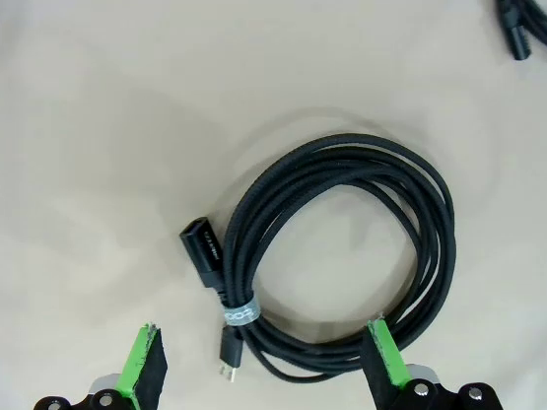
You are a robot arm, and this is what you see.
1. Range to the black plug? Tell me briefly.
About 0.160m from the camera.
2. How wide is the black plug, for grasping purposes? Tell me briefly.
About 0.014m, judging by the image.
3. Please tell me how long the black plug is. Tell me briefly.
0.038m end to end.
4. Estimate the real-world distance between the coil at (439, 226) and the black plug at (203, 250). Tell me briefly.
Somewhere around 0.122m.
